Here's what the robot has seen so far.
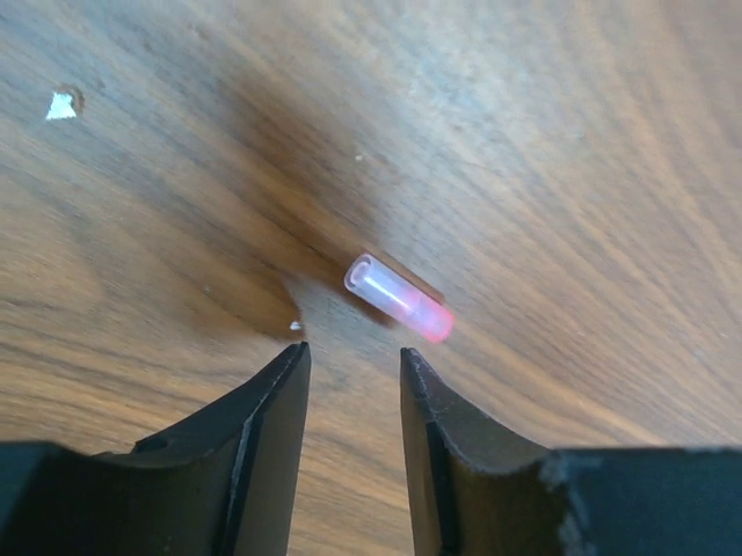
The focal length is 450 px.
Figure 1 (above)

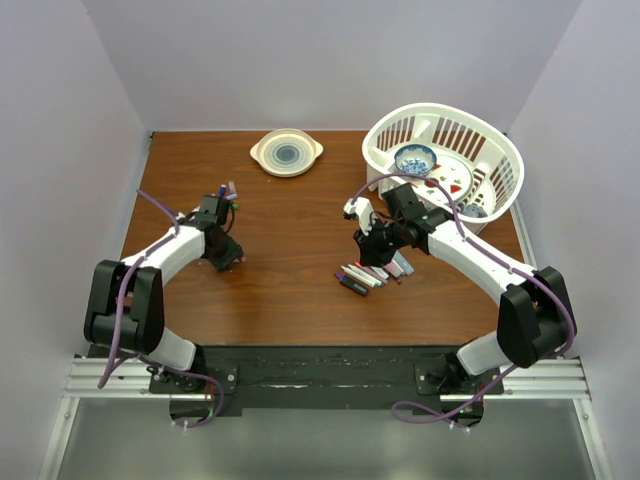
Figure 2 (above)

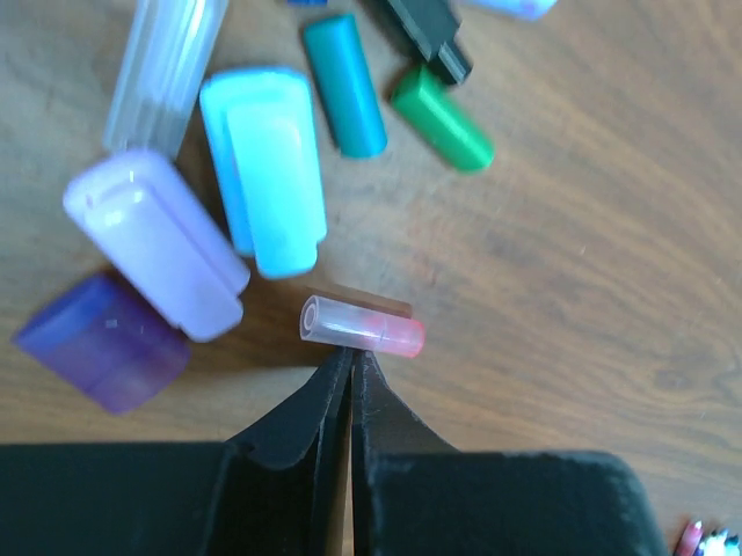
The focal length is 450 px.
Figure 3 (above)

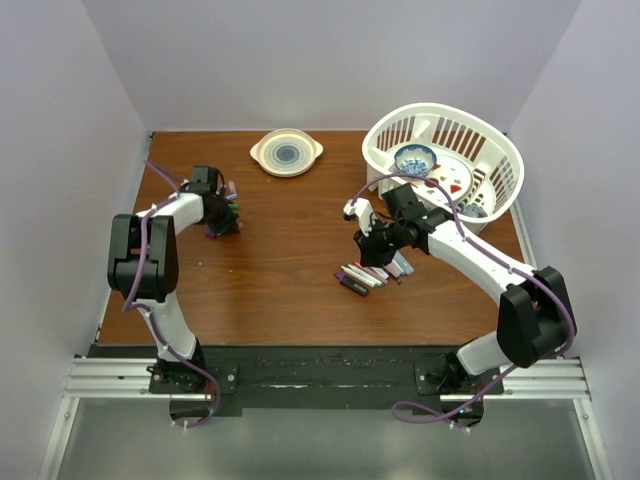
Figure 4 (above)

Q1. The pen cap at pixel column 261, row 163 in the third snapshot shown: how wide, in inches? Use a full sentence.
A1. The true width of the pen cap at pixel column 261, row 163 in the third snapshot shown is 0.9 in.

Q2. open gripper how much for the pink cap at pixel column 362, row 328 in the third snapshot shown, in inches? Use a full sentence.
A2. To grasp the pink cap at pixel column 362, row 328 in the third snapshot shown, the gripper must open about 0.5 in.

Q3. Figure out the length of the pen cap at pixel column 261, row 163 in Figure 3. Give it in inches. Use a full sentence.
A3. Physically, the pen cap at pixel column 261, row 163 in Figure 3 is about 1.8 in in length.

